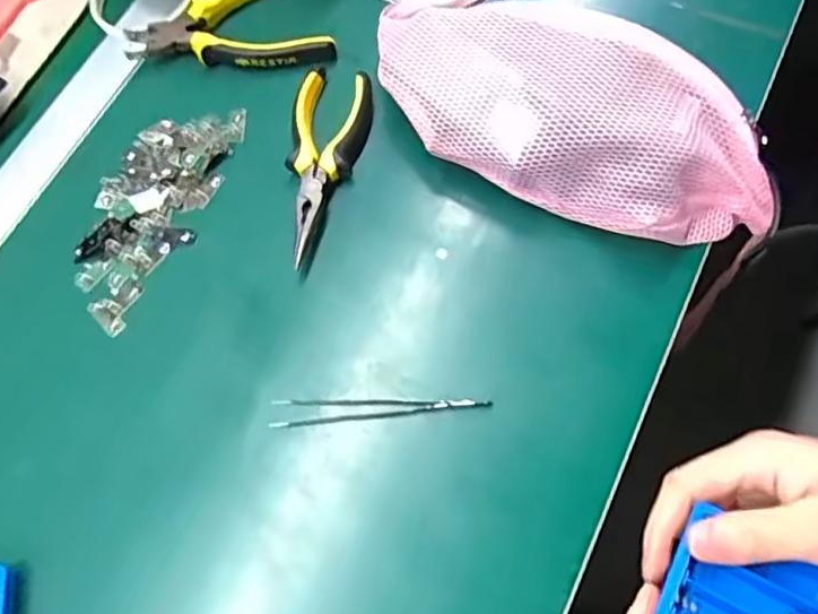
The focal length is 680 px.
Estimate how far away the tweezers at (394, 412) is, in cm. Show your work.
Edge pixels: (275, 407), (493, 403)
True size parallel to the image plane ~ 13.4 cm
Size in pixels = sqrt((493 - 275)**2 + (407 - 403)**2) = 218 px
Distance from the camera = focal length * true size / size in pixels = 680 * 13.4 / 218 = 41.8 cm
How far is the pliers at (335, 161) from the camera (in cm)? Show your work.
Edge pixels: (323, 70), (301, 278)
True size parallel to the image plane ~ 14.8 cm
Size in pixels = sqrt((323 - 301)**2 + (278 - 70)**2) = 209 px
Distance from the camera = focal length * true size / size in pixels = 680 * 14.8 / 209 = 48.2 cm
